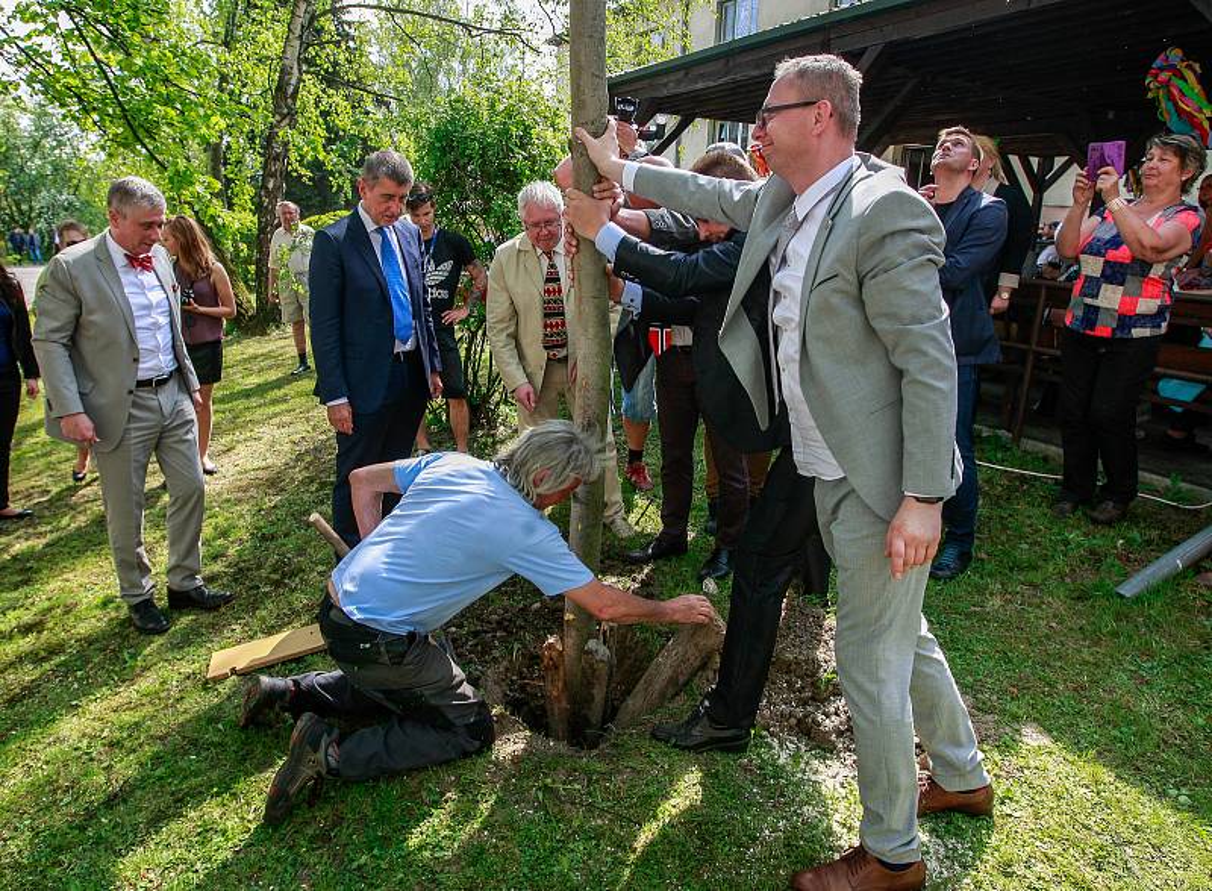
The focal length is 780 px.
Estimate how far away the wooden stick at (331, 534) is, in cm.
318.2
